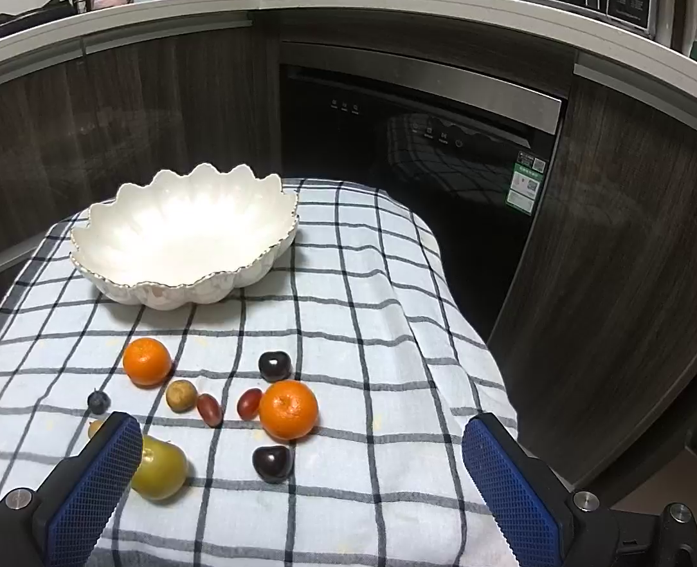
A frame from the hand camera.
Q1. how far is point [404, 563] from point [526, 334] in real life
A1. Roughly 49.1 centimeters.

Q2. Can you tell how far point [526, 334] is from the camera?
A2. Roughly 61.8 centimeters.

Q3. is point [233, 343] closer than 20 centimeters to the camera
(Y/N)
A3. N.

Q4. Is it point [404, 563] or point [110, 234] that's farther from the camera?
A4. Point [110, 234].

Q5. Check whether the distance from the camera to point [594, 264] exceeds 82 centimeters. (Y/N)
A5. N.

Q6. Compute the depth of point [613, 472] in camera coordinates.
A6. Roughly 54.4 centimeters.

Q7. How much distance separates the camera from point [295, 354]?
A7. Roughly 36.4 centimeters.

